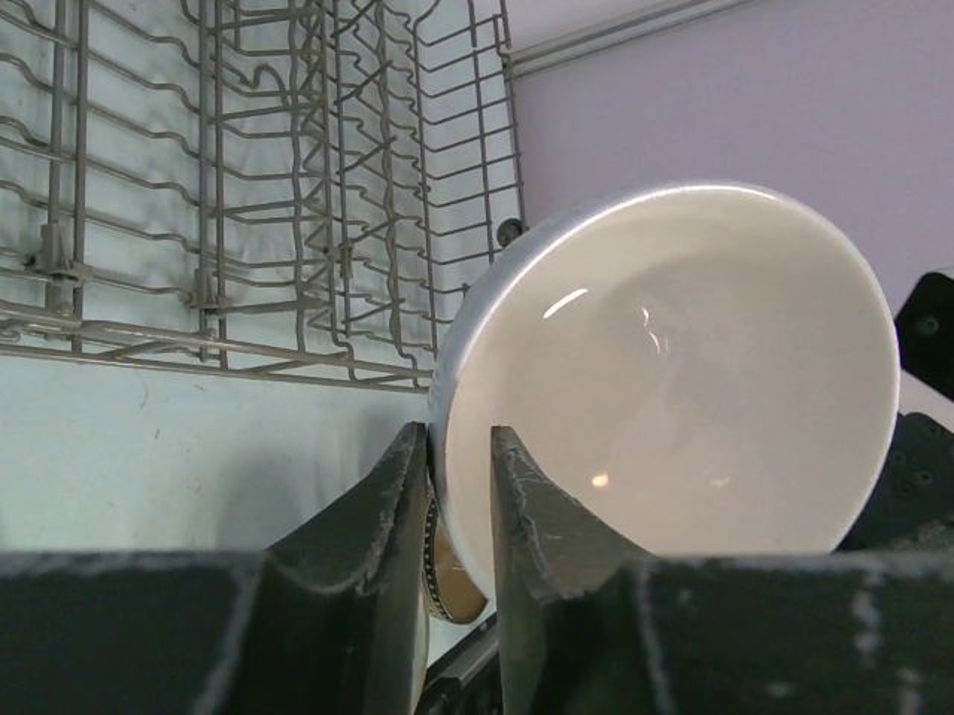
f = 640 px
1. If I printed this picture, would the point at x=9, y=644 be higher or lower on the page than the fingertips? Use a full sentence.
In the picture, the point at x=9, y=644 appears lower than the fingertips.
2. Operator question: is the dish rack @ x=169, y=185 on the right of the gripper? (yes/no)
No
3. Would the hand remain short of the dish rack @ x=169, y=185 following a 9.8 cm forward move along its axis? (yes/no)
Yes
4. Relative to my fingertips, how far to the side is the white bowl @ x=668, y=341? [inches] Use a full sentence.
The lateral offset of the white bowl @ x=668, y=341 from the gripper fingertips is 2 in to the right.
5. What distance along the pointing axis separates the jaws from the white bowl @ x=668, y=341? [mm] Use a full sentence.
Measured along the approach axis, the fingertips are short of the white bowl @ x=668, y=341 by 28 mm.
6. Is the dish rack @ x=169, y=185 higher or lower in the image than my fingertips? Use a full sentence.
The dish rack @ x=169, y=185 is higher in the image.
